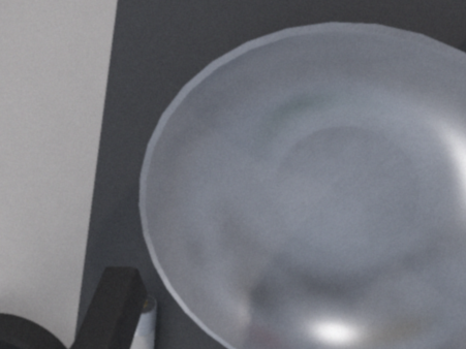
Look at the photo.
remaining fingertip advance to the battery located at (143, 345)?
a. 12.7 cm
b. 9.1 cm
b
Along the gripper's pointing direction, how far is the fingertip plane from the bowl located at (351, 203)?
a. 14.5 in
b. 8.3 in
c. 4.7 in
c
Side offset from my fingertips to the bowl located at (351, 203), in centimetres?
right 1.9 cm
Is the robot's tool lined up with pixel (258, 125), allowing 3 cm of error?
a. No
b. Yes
a
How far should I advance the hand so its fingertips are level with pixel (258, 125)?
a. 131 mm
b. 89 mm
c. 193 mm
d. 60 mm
a
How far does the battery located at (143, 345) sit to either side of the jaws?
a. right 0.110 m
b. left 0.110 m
b
